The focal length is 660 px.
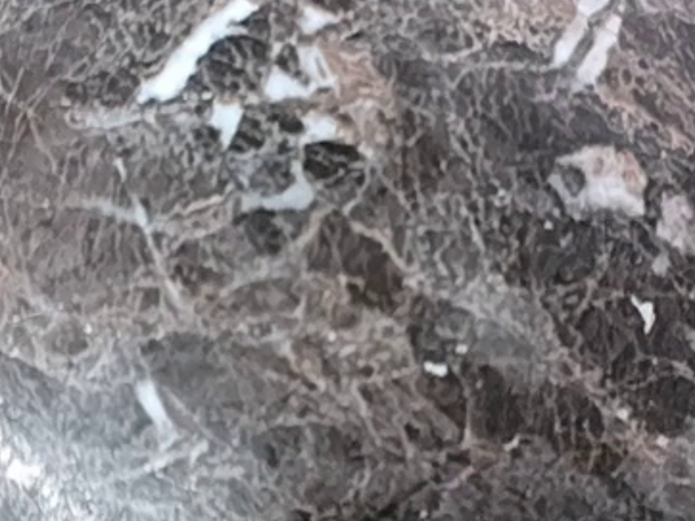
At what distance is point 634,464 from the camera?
0.10 metres

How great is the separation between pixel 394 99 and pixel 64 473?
85 mm

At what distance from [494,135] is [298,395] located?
0.05 metres

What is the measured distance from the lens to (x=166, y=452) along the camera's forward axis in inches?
4.01

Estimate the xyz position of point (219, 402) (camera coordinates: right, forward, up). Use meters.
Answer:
(-0.020, 0.102, -0.023)

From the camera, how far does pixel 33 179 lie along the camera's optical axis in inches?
4.27

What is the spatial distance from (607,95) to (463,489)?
0.226 ft

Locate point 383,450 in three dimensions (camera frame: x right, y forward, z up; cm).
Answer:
(0.6, 10.0, -3.0)

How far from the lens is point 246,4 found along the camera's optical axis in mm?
109

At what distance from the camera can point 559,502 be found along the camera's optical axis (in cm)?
9.7

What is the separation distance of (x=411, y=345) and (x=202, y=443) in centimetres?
3.7

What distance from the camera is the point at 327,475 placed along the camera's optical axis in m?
0.10

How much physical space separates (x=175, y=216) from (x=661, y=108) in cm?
8.4

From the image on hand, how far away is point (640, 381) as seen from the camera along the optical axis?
0.10 metres

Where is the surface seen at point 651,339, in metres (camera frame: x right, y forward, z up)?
(0.049, 0.099, -0.013)

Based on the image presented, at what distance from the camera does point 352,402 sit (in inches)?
3.97

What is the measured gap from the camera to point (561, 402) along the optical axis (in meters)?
0.10

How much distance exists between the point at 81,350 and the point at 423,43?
0.254 feet
